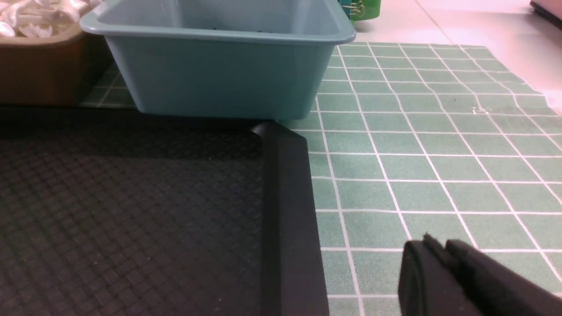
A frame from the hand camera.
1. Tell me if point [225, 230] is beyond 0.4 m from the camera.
No.
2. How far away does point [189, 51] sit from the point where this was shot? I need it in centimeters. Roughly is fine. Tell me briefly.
In this image, the depth of point [189, 51] is roughly 33 cm.
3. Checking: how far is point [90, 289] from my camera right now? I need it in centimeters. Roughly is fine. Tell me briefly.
Point [90, 289] appears at a camera distance of 25 cm.
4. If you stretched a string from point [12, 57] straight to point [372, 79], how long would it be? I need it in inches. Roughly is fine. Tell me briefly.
The straight-line distance between point [12, 57] and point [372, 79] is 16 in.
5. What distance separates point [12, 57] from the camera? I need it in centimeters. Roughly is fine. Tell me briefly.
The z-distance from the camera to point [12, 57] is 35 cm.
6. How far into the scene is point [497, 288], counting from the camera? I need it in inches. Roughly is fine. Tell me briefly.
The distance from the camera to point [497, 288] is 3 in.
